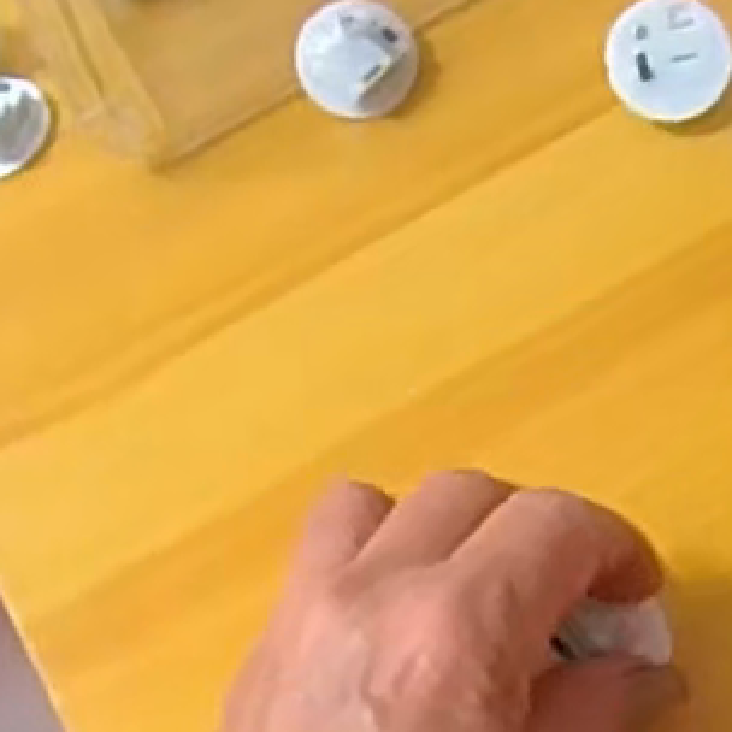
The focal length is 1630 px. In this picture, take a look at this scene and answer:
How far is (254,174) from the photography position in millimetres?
454

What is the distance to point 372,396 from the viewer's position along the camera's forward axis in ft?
1.38

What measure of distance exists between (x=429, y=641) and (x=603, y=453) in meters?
0.12

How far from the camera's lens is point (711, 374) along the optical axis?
40.2 cm

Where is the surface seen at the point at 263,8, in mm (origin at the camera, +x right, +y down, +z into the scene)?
(-30, -105, 482)

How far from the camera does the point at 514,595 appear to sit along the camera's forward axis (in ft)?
0.98

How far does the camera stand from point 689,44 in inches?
16.89

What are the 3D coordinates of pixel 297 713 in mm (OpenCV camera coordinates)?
(-12, 61, 289)

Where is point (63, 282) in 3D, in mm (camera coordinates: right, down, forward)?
(-80, -22, 439)

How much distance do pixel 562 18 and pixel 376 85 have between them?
6.0 cm

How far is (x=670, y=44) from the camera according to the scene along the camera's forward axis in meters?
0.43

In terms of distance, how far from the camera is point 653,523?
0.38 meters

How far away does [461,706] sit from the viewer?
281 millimetres

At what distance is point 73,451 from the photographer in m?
0.42

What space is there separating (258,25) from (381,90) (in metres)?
0.05

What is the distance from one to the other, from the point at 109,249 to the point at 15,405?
0.168 feet
